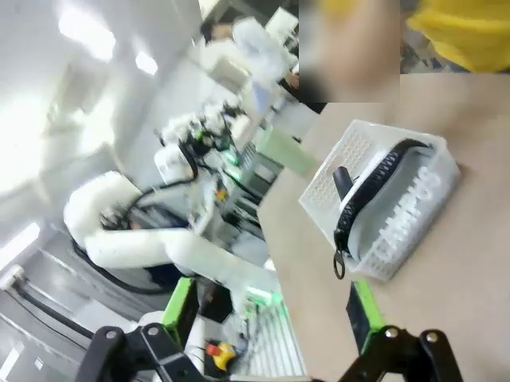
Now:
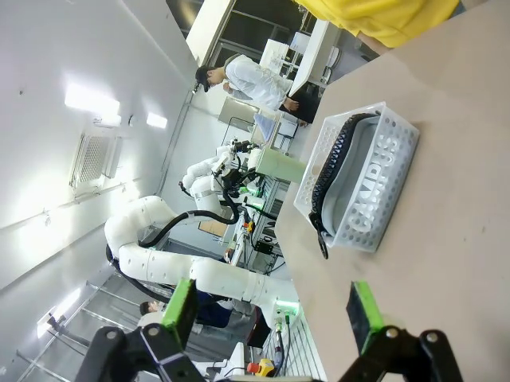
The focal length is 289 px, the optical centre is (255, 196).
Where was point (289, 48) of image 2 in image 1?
[298, 23]
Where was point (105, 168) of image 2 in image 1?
[84, 103]
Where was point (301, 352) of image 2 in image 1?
[268, 344]
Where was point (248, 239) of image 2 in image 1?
[217, 208]
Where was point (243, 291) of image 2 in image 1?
[217, 273]
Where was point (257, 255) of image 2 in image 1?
[225, 226]
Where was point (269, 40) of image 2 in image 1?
[280, 9]
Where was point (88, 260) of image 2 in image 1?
[50, 196]
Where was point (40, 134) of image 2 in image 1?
[27, 60]
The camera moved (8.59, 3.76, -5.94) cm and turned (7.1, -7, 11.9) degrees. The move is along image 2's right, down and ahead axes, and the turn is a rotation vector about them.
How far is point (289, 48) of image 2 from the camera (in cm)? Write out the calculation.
Same point in image 1: (298, 23)
Lens distortion: too large to triangulate
Estimated depth ~ 394.5 cm
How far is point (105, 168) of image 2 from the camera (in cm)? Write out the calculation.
Same point in image 1: (84, 103)
Lens distortion: too large to triangulate
Estimated depth ~ 296.5 cm
